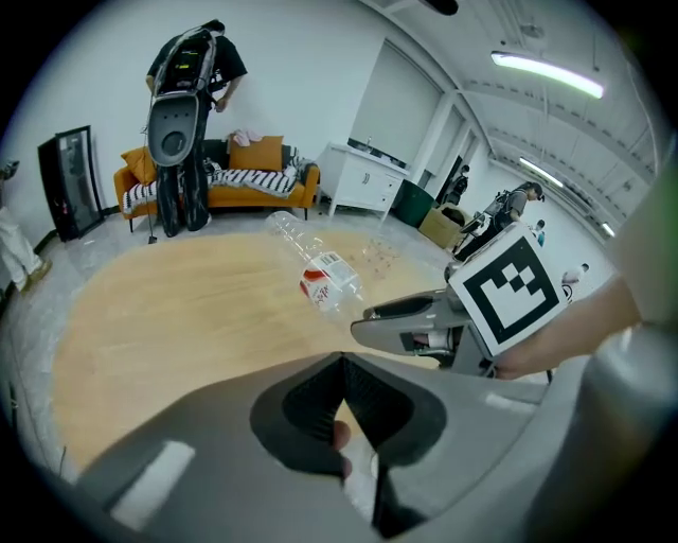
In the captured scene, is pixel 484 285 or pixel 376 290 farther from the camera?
pixel 376 290

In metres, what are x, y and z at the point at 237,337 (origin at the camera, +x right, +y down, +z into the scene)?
(-0.162, 0.098, 0.215)

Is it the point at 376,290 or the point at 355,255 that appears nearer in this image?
the point at 376,290

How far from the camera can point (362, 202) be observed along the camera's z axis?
196.6cm

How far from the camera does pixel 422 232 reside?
8.410 ft

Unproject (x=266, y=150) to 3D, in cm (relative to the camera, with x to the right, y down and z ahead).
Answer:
(-73.5, -120.7, 124.8)

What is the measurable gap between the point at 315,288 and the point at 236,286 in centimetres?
19.6

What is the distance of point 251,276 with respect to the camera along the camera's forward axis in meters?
0.310

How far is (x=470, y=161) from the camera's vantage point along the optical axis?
2.887 metres

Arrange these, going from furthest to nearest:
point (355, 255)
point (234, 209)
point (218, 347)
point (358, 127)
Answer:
point (358, 127)
point (234, 209)
point (355, 255)
point (218, 347)

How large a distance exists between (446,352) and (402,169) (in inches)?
92.80

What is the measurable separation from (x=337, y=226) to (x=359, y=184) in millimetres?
609

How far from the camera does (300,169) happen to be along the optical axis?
1.298 metres

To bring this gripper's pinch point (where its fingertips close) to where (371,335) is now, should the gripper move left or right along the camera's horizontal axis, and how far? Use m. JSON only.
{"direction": "right", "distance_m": 0.022}

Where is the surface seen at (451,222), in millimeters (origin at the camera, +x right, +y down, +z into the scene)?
(1686, -804, 2139)

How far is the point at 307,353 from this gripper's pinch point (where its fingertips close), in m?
0.156

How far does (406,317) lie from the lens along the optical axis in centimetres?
14.8

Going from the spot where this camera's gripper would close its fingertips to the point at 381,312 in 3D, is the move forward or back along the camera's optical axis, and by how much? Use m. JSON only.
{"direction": "forward", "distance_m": 0.092}

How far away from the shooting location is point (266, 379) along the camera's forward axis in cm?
6.9

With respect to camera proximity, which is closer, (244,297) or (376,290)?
(244,297)

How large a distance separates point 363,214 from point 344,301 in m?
2.333

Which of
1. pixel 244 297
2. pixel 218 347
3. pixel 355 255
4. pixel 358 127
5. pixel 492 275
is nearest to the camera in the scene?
pixel 492 275

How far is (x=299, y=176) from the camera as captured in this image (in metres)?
1.328

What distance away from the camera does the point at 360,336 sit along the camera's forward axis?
16.3 centimetres

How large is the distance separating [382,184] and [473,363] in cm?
222.7

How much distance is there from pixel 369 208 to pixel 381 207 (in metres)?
0.233

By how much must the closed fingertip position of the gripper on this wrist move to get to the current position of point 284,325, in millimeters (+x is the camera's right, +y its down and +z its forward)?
(-106, 33, 148)
